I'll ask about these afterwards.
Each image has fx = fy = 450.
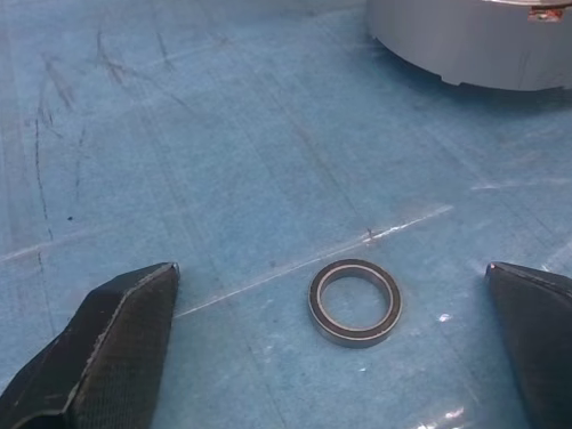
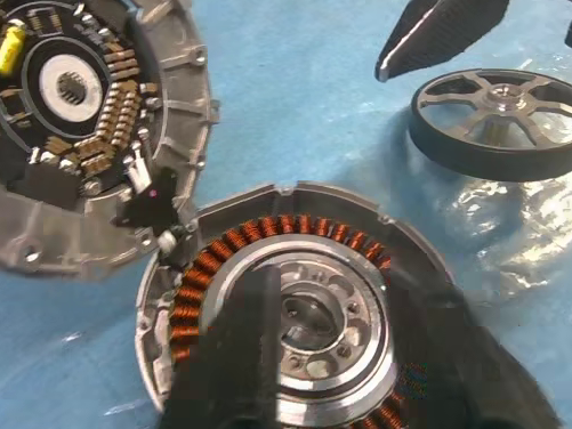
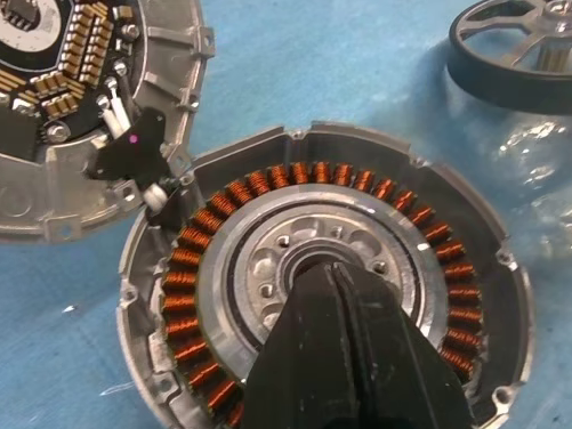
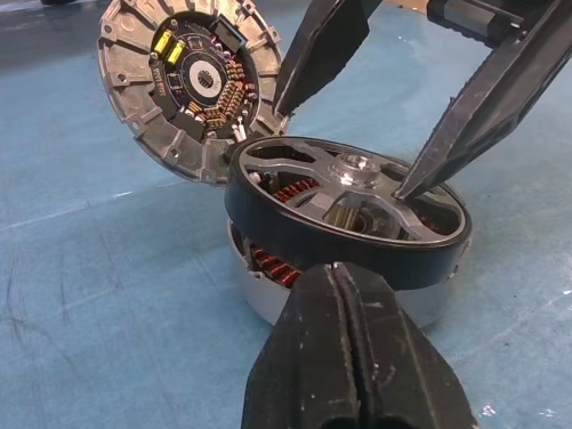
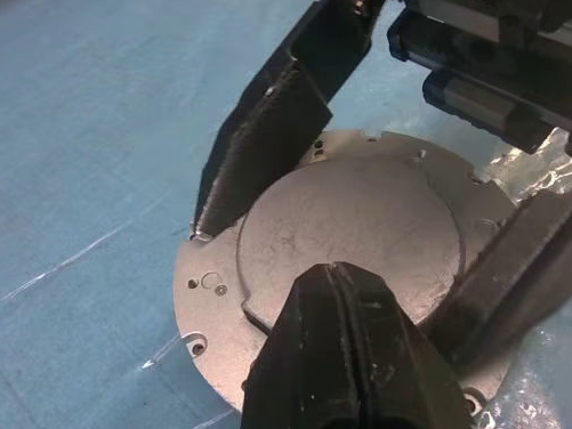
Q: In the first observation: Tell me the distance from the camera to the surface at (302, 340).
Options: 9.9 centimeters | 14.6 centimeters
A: 9.9 centimeters
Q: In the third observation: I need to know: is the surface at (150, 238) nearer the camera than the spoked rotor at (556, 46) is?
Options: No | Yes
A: Yes
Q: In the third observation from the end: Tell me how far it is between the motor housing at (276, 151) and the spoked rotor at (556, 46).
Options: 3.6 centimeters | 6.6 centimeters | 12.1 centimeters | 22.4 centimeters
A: 12.1 centimeters
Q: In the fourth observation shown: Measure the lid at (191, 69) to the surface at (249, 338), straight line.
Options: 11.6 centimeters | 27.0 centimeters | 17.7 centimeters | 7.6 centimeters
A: 11.6 centimeters
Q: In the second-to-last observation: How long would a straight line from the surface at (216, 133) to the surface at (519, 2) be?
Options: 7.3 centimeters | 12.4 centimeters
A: 12.4 centimeters
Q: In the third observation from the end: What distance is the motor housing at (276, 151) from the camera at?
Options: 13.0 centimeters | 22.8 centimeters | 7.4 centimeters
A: 13.0 centimeters
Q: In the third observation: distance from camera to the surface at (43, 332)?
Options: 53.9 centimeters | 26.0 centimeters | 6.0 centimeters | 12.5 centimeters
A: 12.5 centimeters
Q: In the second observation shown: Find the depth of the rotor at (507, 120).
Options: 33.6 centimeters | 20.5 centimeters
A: 20.5 centimeters
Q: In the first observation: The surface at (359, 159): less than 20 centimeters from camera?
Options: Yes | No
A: Yes
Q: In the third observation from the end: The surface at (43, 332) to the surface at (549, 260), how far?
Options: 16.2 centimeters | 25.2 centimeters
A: 16.2 centimeters
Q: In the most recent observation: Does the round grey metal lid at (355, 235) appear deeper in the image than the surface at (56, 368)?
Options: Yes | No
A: No
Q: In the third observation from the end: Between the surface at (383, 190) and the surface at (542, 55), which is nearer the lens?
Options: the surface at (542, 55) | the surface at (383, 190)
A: the surface at (383, 190)
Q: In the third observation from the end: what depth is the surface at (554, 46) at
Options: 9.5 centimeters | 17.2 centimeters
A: 17.2 centimeters
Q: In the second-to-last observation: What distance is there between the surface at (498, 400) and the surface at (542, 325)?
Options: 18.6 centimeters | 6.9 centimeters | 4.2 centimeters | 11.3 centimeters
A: 4.2 centimeters
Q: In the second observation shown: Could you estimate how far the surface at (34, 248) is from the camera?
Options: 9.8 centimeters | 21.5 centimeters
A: 9.8 centimeters
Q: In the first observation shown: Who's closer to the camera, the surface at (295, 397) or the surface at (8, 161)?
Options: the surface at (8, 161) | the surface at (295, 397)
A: the surface at (295, 397)
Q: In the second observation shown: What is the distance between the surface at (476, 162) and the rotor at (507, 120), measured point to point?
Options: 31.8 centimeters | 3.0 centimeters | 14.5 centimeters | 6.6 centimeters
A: 3.0 centimeters
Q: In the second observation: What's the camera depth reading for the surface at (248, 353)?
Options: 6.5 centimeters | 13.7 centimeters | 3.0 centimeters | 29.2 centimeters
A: 6.5 centimeters
